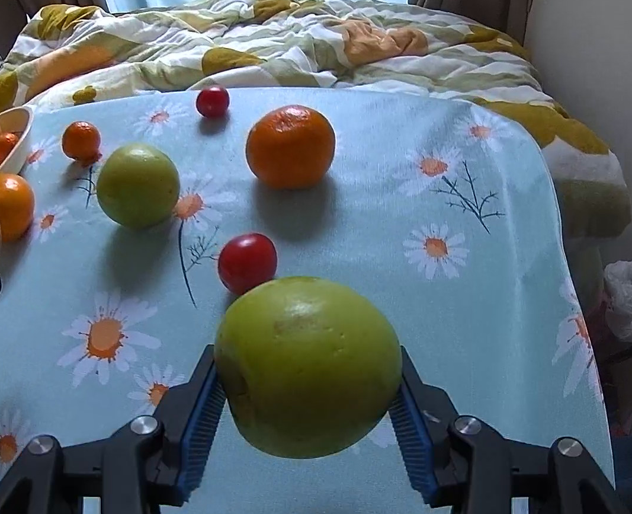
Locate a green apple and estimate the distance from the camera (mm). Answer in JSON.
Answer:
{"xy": [309, 369], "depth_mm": 79}

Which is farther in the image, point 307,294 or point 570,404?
point 570,404

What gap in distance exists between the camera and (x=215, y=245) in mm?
217

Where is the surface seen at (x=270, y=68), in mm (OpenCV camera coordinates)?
(-74, -322, 559)

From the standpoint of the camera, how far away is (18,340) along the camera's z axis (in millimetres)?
178

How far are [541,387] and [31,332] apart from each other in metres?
0.296

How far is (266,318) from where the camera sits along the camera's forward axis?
0.288 ft

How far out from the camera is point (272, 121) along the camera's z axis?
8.48 inches

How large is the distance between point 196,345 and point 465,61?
842mm

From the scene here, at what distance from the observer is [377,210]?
0.754ft

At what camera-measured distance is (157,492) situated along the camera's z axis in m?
0.058

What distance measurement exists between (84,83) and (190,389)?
0.900m

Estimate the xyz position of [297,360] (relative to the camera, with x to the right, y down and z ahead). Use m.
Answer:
(-0.004, 0.023, 0.080)

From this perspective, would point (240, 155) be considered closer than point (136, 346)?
No

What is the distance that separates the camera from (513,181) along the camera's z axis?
0.771 feet

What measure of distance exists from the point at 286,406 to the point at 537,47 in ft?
4.306

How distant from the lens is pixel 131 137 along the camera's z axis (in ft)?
0.954

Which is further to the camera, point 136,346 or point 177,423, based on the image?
point 136,346
